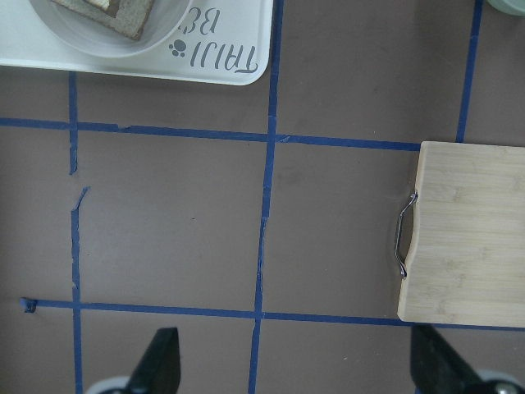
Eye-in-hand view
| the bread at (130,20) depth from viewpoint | 42.3cm |
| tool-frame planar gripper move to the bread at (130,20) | Left by 16.2cm, then up by 22.4cm |
